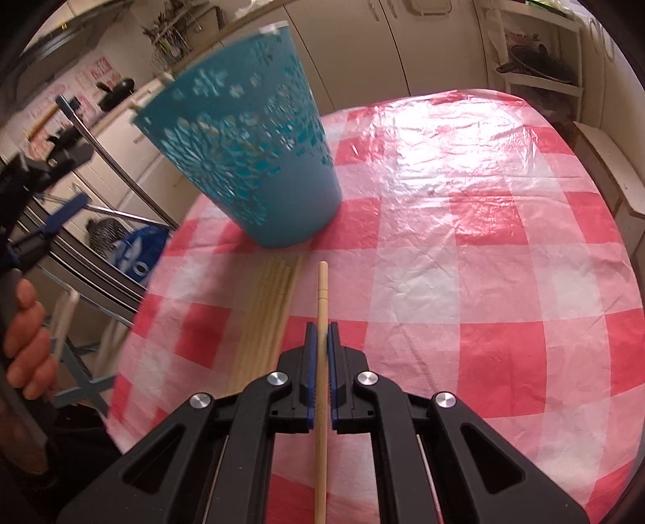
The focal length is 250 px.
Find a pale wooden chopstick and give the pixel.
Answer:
(321,362)

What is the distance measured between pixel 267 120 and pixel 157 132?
0.071m

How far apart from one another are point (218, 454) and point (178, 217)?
4.356 feet

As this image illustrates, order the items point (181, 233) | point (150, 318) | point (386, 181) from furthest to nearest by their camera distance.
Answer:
point (181, 233) > point (150, 318) > point (386, 181)

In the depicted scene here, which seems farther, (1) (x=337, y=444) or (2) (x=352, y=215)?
(2) (x=352, y=215)

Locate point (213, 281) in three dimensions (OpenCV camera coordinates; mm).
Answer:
(-107, 11, 226)

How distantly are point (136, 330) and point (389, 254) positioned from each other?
11.58 inches

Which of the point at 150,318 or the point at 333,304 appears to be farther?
the point at 150,318

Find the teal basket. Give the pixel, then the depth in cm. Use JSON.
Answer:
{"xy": [250, 161], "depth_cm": 13.9}

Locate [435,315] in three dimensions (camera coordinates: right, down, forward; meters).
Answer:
(0.068, 0.027, 0.137)

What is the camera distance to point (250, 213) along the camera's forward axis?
179 millimetres

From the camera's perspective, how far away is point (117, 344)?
40.2 cm

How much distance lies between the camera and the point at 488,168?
0.573ft

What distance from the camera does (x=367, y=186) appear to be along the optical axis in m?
0.218

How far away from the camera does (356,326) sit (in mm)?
154

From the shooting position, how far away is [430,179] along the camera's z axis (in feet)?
0.637

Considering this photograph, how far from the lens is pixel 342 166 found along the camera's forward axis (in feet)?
0.814

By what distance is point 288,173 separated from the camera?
0.516ft

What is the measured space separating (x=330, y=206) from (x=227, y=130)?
0.108 meters

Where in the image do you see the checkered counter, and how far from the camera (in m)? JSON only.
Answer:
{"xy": [463, 250], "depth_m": 0.151}
